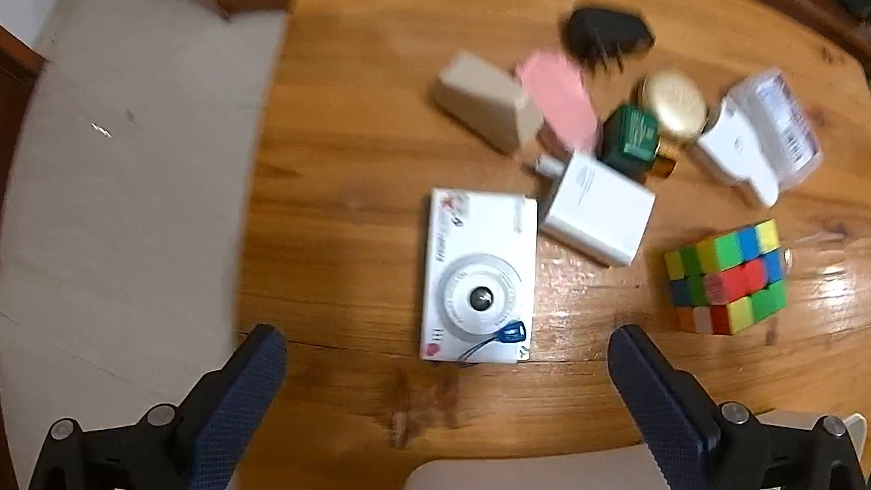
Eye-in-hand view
If I drag the white power bank straight toward the colour cube located at (729, 279), which way does it move in the image, left or right?
=> right
Suppose something hits the white power bank on the side next to the colour cube located at (729, 279). Does the white power bank move left or right in the image?
=> left
Suppose a toy car drives from the black plug straight to the photo's right side. Does it have to cross the middle of the photo?
=> no
If a marble started at the black plug and rolled straight toward the left edge of the photo, would it cross the photo's centre line?
=> yes
Taking min over x of the image's centre point and the gold round compact, which would be picked, the centre or the object?
=> the centre
Cutting the photo along a vertical line between the beige block located at (488, 100) and the gold round compact, which half, left or right, would the gold round compact end up in?
=> right
